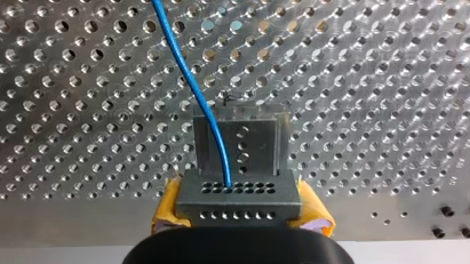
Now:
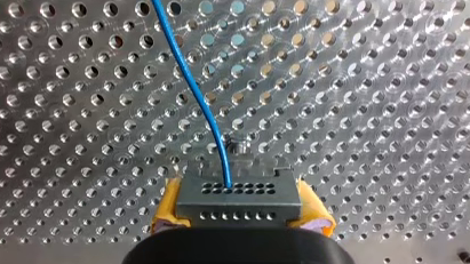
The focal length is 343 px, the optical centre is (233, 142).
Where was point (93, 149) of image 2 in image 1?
[93, 105]
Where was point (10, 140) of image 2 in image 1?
[10, 95]
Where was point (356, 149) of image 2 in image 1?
[348, 106]
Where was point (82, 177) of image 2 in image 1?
[83, 133]
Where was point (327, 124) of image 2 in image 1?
[322, 81]
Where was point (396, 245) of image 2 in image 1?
[383, 199]
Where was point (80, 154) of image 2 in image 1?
[81, 110]
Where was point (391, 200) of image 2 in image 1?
[380, 157]
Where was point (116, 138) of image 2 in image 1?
[115, 95]
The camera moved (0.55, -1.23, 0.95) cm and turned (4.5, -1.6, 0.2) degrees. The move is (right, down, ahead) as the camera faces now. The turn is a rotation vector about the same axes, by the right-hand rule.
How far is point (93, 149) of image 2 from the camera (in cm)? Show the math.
In image 1: (93, 105)
Lens distortion: small
Without the rotation = (93, 105) rotated by (-4.5, 1.6, -0.2) degrees = (105, 133)
Shift in y = 133 − 149 = -16 px
Pixels from centre = 133 − 142 = -9 px
Depth = (focal length × move down − pixels from centre × move ahead) / shift = (343 × (-1.23) − (-9) × 0.95) / (-16) = (-421.89 − (-8.55)) / (-16) = -413.34 / (-16) = 25.8 cm
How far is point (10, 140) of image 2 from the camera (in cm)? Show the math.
In image 1: (10, 95)
Lens distortion: small
Without the rotation = (10, 95) rotated by (-4.5, 1.6, -0.2) degrees = (25, 124)
Shift in y = 124 − 140 = -16 px
Pixels from centre = 124 − 142 = -18 px
Depth = (focal length × move down − pixels from centre × move ahead) / shift = (343 × (-1.23) − (-18) × 0.95) / (-16) = (-421.89 − (-17.1)) / (-16) = -404.79 / (-16) = 25.3 cm
